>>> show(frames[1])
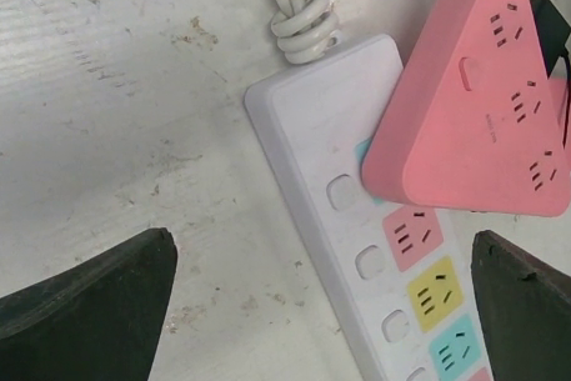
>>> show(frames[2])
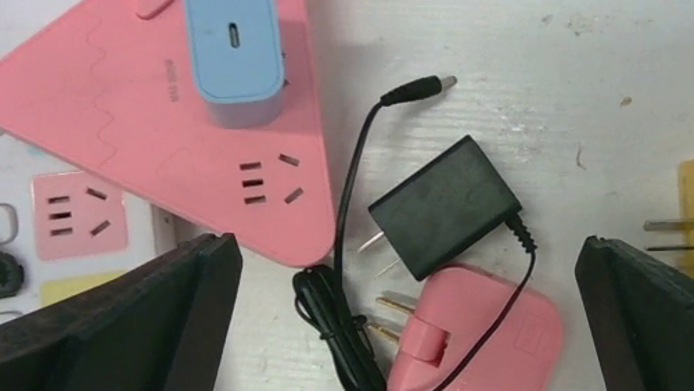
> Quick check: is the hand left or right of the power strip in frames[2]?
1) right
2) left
1
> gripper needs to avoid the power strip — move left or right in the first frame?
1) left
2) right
1
